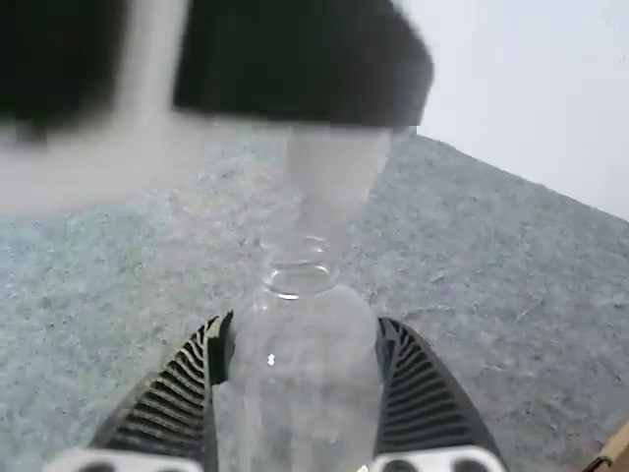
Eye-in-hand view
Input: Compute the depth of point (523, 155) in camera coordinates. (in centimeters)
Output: The distance from the camera to point (523, 155) is 48.3 centimeters.
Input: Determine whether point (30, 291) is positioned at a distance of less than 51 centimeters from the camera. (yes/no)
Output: Yes
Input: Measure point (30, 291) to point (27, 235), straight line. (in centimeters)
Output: The actual distance between point (30, 291) and point (27, 235) is close to 6.3 centimeters.
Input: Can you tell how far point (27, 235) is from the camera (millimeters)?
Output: The camera is separated from point (27, 235) by 342 millimeters.
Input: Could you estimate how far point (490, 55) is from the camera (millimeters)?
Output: From the lens, point (490, 55) is about 461 millimeters away.
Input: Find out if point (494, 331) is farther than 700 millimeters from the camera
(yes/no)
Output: No
